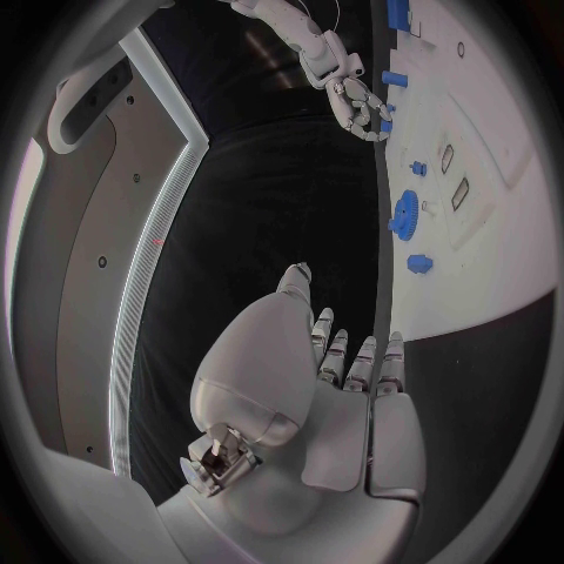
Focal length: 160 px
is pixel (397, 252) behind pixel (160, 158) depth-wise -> no
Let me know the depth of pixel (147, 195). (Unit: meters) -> 1.37 m
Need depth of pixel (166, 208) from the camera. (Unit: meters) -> 1.56 m
